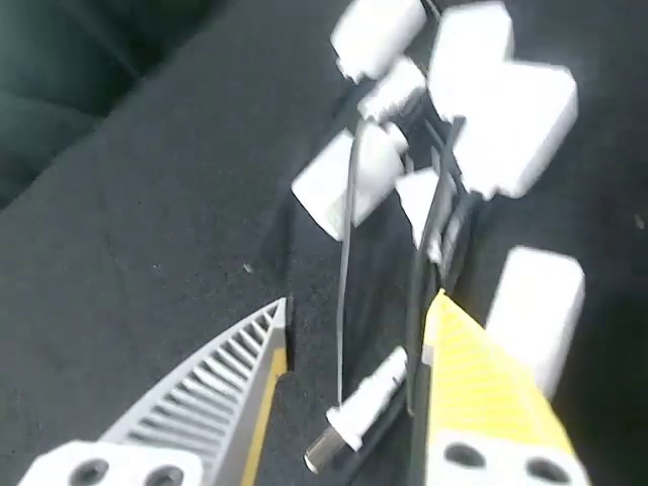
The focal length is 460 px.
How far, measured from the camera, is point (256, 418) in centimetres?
9.6

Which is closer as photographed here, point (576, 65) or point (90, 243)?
point (576, 65)

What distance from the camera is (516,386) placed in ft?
0.309

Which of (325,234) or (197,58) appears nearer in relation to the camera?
(325,234)

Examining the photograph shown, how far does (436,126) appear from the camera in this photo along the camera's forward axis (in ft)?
0.732

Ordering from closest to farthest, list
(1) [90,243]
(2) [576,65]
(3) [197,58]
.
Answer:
1. (2) [576,65]
2. (1) [90,243]
3. (3) [197,58]

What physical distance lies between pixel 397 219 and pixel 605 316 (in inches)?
3.48

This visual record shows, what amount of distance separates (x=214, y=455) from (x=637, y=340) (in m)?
0.139

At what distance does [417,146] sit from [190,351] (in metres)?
0.151

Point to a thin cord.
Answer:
[345, 262]

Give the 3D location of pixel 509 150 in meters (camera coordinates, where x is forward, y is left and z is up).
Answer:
(0.179, -0.076, 0.034)

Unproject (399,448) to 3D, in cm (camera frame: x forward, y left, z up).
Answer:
(16.5, -3.1, -7.5)

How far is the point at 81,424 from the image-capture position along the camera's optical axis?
0.791ft

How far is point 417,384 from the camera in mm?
166

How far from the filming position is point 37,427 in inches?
10.05

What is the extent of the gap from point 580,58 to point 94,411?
29.0cm

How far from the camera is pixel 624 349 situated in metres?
0.148

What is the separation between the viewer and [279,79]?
299 millimetres
